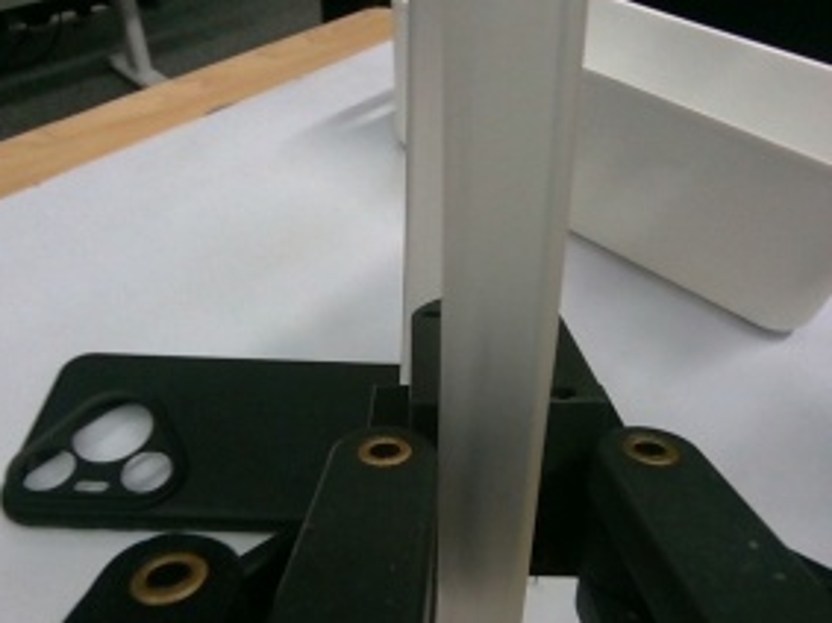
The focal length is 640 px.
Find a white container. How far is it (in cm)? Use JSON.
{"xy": [757, 154], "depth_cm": 26.5}
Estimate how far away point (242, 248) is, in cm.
33.9
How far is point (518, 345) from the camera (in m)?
0.069
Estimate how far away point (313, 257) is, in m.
0.337
